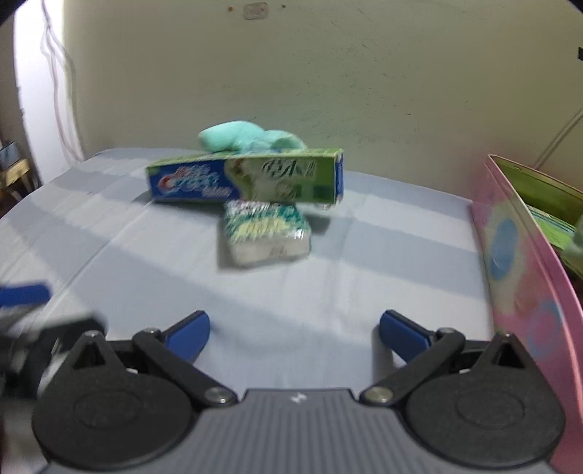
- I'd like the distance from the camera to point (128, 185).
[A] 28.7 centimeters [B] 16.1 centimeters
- A
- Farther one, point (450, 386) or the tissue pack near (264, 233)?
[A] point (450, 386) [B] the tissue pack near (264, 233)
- B
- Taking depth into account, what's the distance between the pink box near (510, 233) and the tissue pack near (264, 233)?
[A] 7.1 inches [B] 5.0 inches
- A
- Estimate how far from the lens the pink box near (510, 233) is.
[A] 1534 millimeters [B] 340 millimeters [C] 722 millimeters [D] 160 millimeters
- D
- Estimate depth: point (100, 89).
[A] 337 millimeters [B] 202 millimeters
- A
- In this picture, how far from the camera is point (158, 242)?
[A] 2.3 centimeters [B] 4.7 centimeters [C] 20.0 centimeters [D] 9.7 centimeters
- C
